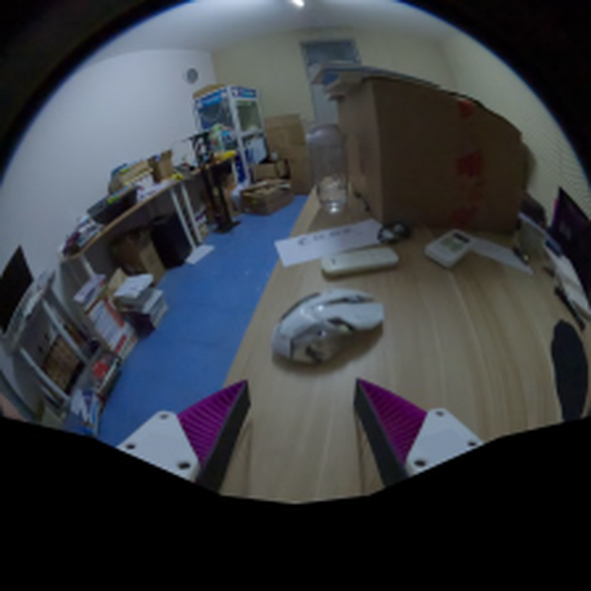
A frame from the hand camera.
For a 4 in opening, is the mouse near x=317, y=328 narrow enough? (Y/N)
=> Y
What's the range from the camera to the mouse near x=317, y=328 (inches)? Answer in a sentence.
=> The distance between the lens and the mouse near x=317, y=328 is 8.8 in.
From where this photo was taken, how far away is the large cardboard box near x=418, y=151 (inches)? Answer in a sentence.
=> Seen from the camera, the large cardboard box near x=418, y=151 lies at a depth of 12.3 in.
